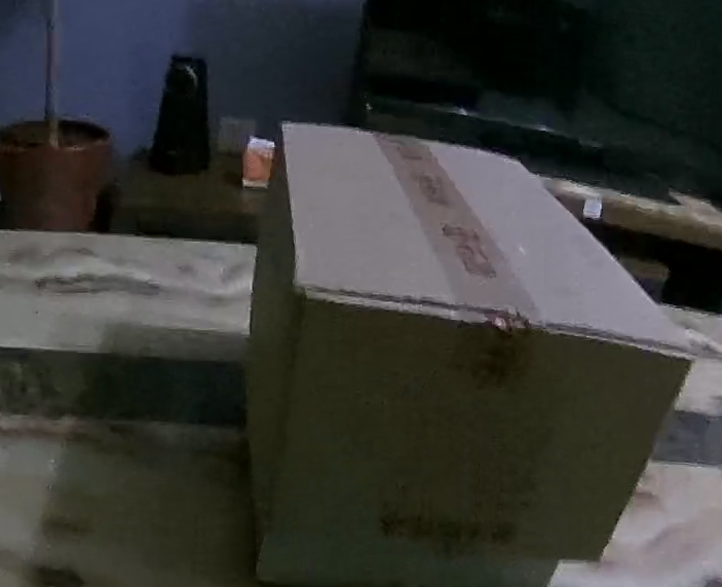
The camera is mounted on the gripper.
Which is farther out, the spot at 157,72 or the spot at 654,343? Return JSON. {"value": "spot at 157,72"}
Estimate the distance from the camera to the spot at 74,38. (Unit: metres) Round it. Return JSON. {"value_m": 1.7}
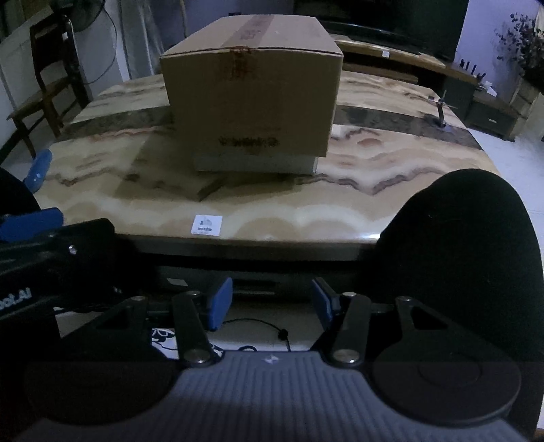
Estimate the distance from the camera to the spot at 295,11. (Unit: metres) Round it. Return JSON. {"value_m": 1.2}
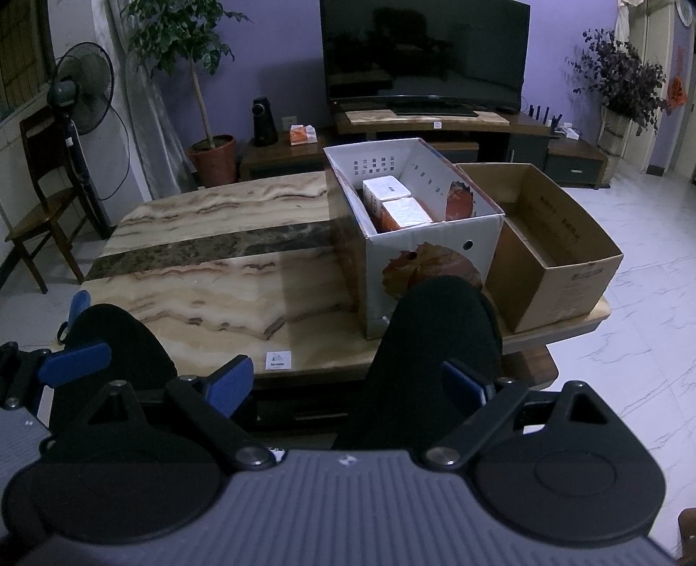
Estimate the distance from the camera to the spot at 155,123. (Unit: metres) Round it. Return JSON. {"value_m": 1.3}
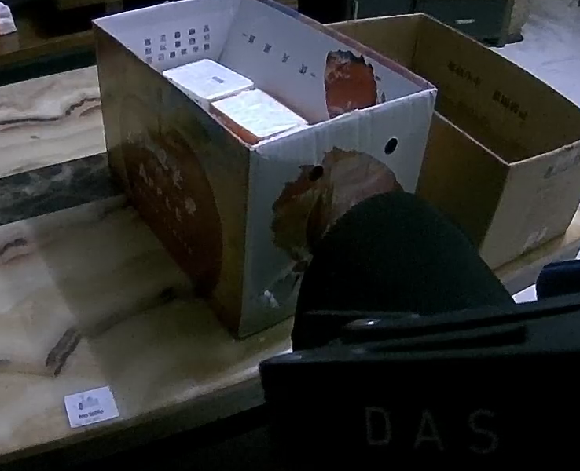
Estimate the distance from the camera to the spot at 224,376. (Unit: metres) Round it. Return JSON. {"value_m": 0.5}
